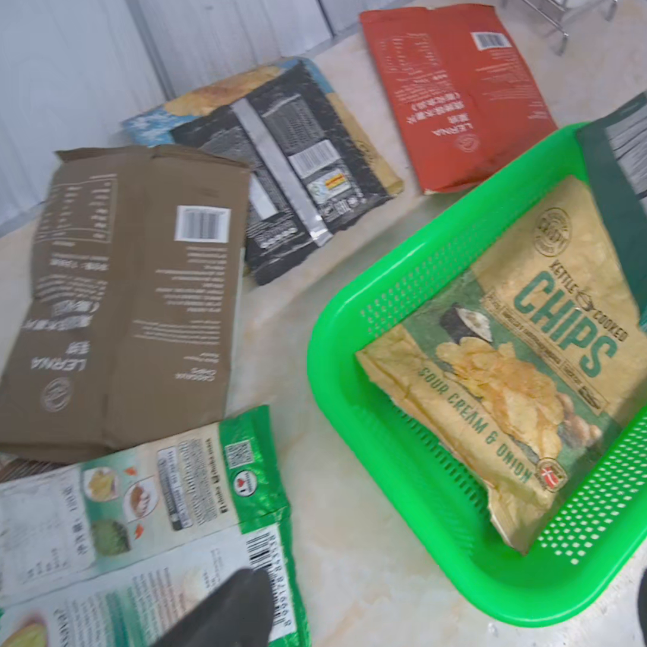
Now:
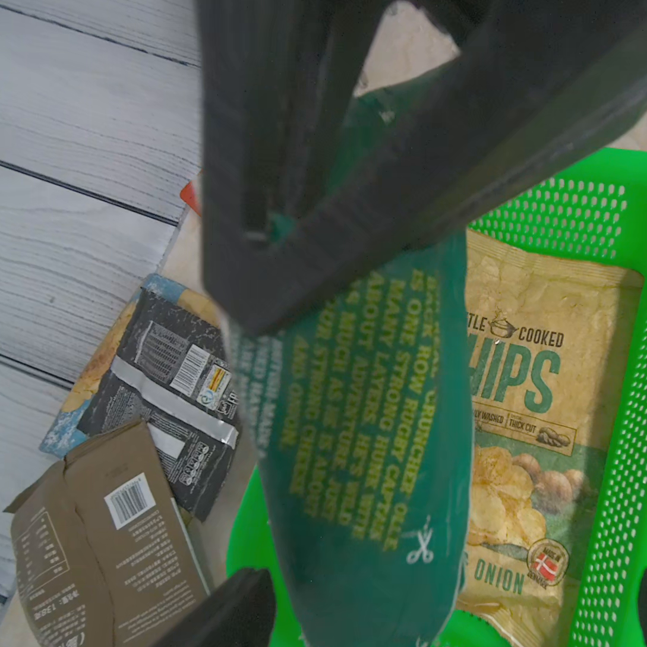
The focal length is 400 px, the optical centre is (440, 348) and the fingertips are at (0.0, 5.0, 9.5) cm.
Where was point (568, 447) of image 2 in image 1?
[598, 410]
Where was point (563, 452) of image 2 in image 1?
[593, 411]
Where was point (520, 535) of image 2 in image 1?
[539, 446]
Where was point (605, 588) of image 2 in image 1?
[586, 519]
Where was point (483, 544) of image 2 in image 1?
[510, 435]
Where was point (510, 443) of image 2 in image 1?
[558, 381]
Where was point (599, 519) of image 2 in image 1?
[596, 470]
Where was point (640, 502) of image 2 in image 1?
[640, 482]
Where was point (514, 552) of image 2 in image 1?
[529, 454]
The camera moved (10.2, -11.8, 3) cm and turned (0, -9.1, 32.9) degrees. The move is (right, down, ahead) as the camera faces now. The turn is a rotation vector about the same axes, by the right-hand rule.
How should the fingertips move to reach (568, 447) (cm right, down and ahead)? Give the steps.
Match in image 1: (598, 410)
Lens distortion: small
Without the rotation = (598, 410) rotated by (0, 9.1, -32.9) degrees = (683, 293)
Disparity in y = 293 - 447 = -154 px
Pixels from centre = 293 - 348 = -55 px
Depth = (focal length * move down - pixels from centre * move ahead) / disparity = (400 * (-11.8) - (-55) * 3) / (-154) = (-4720 - (-165)) / (-154) = -4555 / (-154) = 29.6 cm
Right of the camera: about 9.4 cm
Down from the camera: about 6.8 cm
From the fingertips = (right, down, depth) - fingertips = (9.4, 6.8, 29.6) - (0.0, 5.0, 9.5) = (9.4, 1.8, 20.1) cm
Between the fingers? no
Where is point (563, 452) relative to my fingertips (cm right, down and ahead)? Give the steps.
Match in image 1: (593, 411)
Lens distortion: small
Without the rotation = (593, 411) rotated by (0, 9.1, -32.9) degrees = (679, 297)
Disparity in y = 297 - 452 = -155 px
Pixels from centre = 297 - 348 = -51 px
Depth = (focal length * move down - pixels from centre * move ahead) / disparity = (400 * (-11.8) - (-51) * 3) / (-155) = (-4720 - (-153)) / (-155) = -4567 / (-155) = 29.5 cm
Right of the camera: about 9.1 cm
Down from the camera: about 7.1 cm
From the fingertips = (right, down, depth) - fingertips = (9.1, 7.1, 29.5) - (0.0, 5.0, 9.5) = (9.1, 2.1, 20.0) cm
Between the fingers? no
